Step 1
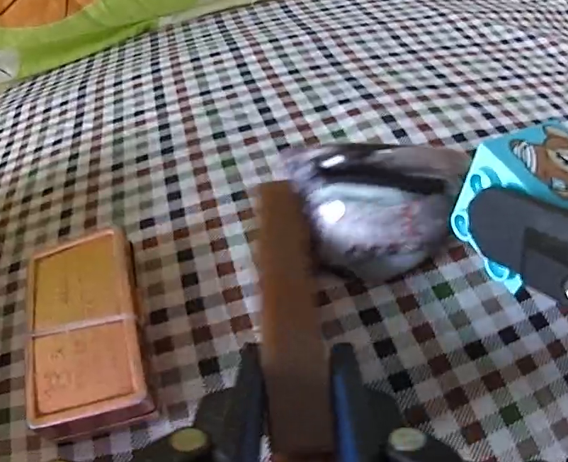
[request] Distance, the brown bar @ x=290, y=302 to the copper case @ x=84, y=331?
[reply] I get 7 cm.
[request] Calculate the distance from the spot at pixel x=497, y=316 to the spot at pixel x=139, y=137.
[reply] Roughly 19 cm.
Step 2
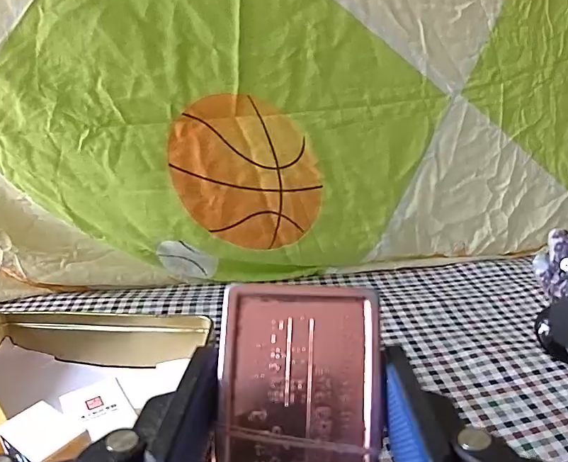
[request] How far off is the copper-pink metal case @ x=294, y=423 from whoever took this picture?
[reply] 10 cm or so.
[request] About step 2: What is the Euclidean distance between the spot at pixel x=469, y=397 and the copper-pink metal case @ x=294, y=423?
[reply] Roughly 23 cm.
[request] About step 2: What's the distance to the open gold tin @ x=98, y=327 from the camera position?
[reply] 30 cm.
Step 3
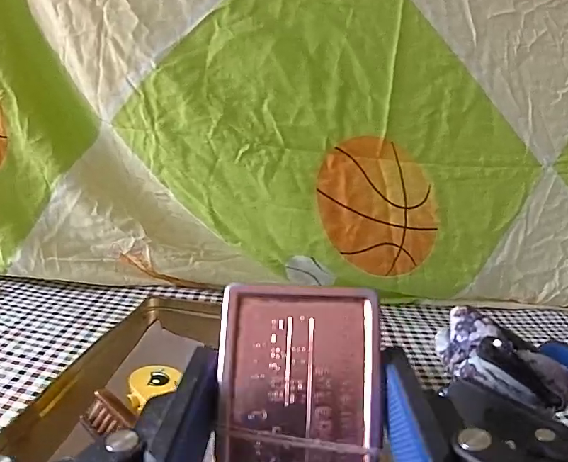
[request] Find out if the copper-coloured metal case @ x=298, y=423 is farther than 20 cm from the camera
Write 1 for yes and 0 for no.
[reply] 0
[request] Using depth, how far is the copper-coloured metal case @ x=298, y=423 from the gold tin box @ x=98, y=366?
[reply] Roughly 23 cm in a straight line.
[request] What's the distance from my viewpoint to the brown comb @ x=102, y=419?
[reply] Maybe 20 cm.
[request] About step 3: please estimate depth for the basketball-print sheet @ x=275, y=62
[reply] Depth: 44 cm.
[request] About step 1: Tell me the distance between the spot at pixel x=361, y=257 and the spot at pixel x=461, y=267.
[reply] That's roughly 4 cm.
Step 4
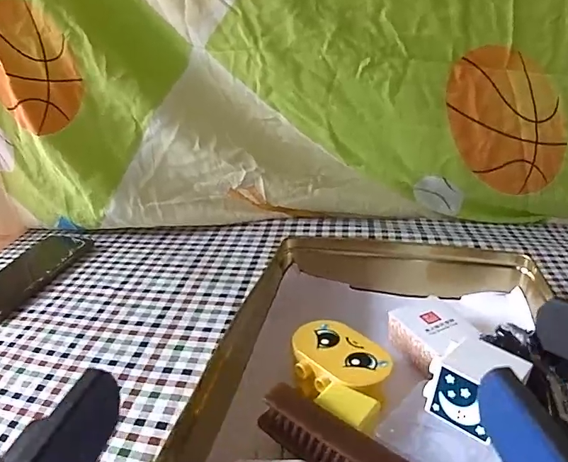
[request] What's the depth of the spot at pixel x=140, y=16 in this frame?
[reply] Looks like 39 cm.
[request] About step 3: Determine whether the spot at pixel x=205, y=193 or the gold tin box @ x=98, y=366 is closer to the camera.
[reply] That would be the gold tin box @ x=98, y=366.
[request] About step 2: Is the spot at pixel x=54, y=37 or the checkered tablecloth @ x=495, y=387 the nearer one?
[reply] The checkered tablecloth @ x=495, y=387, by the look of it.
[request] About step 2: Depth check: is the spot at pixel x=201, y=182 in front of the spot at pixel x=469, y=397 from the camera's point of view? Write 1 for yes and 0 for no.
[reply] 0
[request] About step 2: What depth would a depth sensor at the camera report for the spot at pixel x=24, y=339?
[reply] Its depth is about 31 cm.
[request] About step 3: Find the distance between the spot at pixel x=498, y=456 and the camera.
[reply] I'd say 6 cm.
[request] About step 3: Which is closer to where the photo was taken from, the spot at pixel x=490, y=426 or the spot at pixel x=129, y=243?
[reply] That's the spot at pixel x=490, y=426.
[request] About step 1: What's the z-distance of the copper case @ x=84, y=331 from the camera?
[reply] Close to 13 cm.
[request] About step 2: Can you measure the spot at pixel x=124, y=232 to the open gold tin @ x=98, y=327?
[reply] Straight line: 15 cm.
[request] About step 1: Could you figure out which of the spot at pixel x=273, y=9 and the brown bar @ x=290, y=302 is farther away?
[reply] The spot at pixel x=273, y=9, I'd say.
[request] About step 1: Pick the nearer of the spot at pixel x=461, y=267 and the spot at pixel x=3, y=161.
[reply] Going with the spot at pixel x=461, y=267.
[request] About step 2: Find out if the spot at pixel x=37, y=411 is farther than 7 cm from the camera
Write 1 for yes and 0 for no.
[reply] 1
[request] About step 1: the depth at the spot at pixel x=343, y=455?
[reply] Its depth is about 8 cm.
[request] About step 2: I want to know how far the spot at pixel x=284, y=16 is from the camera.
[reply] The camera is 39 cm from the spot at pixel x=284, y=16.
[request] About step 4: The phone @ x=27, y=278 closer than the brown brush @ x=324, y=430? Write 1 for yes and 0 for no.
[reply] 0
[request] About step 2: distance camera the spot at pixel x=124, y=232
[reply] It's roughly 43 cm from the lens.
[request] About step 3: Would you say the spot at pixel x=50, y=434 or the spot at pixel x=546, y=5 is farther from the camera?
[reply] The farther one is the spot at pixel x=546, y=5.
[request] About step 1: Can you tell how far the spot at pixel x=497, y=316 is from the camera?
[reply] About 13 cm.
